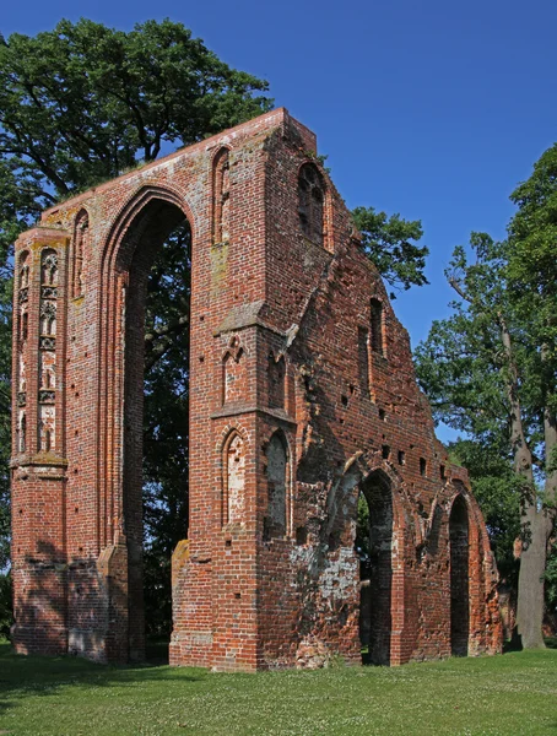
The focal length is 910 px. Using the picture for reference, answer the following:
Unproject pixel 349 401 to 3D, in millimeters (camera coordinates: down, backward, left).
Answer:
(589, -15828, -1231)

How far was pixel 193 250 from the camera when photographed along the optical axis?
51.4ft

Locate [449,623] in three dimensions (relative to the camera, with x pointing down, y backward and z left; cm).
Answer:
(495, -1756, -332)

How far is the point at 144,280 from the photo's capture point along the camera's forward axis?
1827 centimetres

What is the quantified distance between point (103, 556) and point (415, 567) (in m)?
5.68

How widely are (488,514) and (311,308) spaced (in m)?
11.1

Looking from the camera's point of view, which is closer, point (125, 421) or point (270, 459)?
point (270, 459)

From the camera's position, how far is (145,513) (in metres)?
24.5

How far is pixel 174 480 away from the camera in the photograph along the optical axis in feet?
77.8

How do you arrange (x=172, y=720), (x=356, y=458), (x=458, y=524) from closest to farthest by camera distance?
(x=172, y=720)
(x=356, y=458)
(x=458, y=524)

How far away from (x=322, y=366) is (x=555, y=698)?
661 cm

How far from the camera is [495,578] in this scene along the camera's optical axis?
63.6 ft

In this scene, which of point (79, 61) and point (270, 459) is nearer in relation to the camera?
point (270, 459)

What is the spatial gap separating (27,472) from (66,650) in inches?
128

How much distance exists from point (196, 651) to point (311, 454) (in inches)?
137

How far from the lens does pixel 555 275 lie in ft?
73.0

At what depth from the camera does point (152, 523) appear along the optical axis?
2439cm

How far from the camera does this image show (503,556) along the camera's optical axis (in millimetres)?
28297

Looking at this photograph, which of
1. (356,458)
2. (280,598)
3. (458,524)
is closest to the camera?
(280,598)

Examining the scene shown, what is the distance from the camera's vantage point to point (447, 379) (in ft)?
83.6

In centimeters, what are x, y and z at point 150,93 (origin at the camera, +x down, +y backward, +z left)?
(-705, -2333, 330)

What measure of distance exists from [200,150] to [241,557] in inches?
288

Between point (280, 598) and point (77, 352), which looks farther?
point (77, 352)
